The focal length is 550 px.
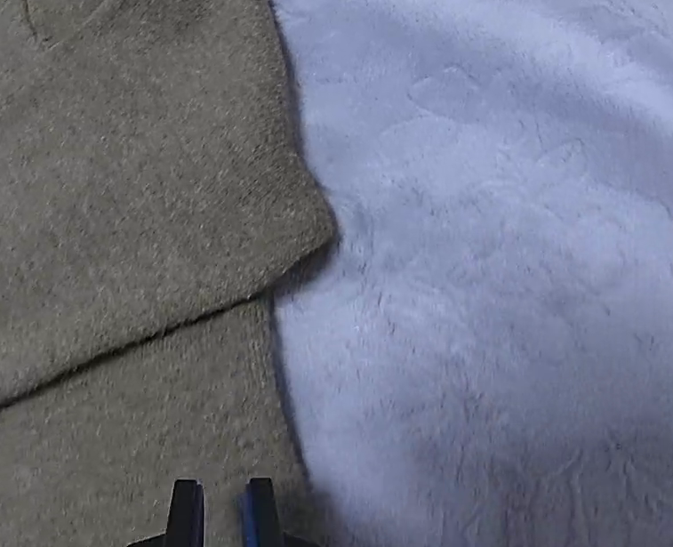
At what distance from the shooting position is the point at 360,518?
0.428 ft

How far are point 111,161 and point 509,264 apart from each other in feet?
0.43

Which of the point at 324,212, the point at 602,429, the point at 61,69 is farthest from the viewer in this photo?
the point at 61,69

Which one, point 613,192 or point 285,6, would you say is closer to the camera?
point 613,192

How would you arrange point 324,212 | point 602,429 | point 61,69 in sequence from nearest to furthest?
point 602,429
point 324,212
point 61,69

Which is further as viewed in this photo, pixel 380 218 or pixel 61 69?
pixel 61 69

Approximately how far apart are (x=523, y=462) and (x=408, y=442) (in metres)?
0.03

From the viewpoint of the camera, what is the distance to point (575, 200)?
13.7 centimetres

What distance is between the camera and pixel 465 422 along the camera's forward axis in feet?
0.43

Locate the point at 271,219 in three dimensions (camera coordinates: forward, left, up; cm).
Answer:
(15.3, 1.8, 1.5)

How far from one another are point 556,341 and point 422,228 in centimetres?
4.6

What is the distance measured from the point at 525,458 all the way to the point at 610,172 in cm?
7.7

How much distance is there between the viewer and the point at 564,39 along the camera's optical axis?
144mm

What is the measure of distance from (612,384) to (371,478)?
0.219ft

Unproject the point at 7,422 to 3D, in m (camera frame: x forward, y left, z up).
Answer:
(0.160, 0.113, -0.050)

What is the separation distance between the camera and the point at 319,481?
13.5 cm

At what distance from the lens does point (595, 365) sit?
127mm

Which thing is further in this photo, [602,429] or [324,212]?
[324,212]

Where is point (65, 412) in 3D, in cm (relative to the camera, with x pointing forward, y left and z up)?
(15.5, 8.5, -4.3)

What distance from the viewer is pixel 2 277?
17.6 cm

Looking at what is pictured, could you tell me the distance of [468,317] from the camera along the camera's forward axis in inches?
5.45

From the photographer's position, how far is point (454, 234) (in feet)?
0.47

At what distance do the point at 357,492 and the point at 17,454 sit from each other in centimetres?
11.5
